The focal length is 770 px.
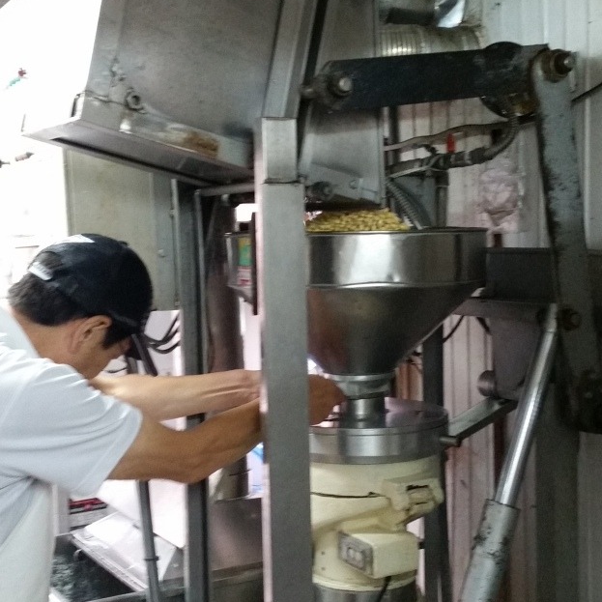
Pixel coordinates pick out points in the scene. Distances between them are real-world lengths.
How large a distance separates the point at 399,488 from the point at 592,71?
99 cm

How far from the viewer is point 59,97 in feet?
4.12

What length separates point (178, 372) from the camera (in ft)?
7.18

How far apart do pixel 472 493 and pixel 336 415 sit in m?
0.75

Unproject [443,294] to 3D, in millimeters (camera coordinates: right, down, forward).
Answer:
(255, -12, 1386)

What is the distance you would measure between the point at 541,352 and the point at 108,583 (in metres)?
1.07

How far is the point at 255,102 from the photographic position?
136 cm

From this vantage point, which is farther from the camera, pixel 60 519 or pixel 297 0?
pixel 60 519

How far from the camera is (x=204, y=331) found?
67.4 inches

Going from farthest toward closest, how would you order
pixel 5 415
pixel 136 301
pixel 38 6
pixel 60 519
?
1. pixel 60 519
2. pixel 38 6
3. pixel 136 301
4. pixel 5 415

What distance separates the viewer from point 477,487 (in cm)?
208

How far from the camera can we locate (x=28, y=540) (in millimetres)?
1214

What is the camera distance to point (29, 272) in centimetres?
128

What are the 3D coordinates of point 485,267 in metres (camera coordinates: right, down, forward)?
(0.36, -0.07, 1.51)

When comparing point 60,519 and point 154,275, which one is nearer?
point 154,275

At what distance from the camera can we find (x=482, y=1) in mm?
1962

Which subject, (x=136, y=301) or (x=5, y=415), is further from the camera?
(x=136, y=301)

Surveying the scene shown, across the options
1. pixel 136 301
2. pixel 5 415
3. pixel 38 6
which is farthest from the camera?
pixel 38 6

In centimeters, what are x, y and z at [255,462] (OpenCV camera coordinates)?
(-18, 63, 302)

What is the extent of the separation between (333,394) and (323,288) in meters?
0.22

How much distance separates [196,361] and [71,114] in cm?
68

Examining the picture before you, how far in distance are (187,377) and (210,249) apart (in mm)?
349

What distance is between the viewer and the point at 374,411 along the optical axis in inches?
59.2
